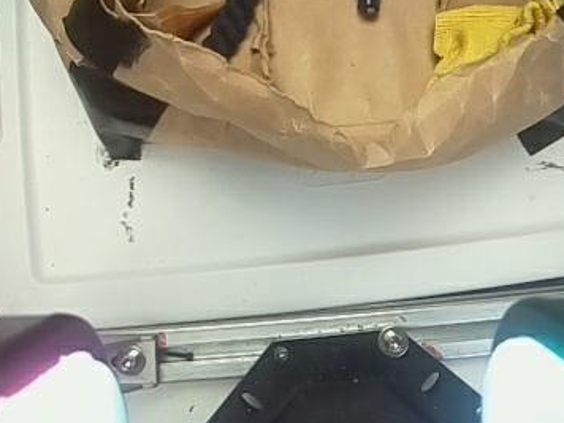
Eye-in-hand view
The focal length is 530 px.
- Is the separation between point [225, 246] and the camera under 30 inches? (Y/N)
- Y
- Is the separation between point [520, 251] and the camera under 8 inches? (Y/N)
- N
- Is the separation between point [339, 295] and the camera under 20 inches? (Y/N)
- Y
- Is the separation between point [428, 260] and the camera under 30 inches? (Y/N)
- Y
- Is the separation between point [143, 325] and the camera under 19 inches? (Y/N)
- Y
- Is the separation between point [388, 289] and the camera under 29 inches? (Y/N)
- Y
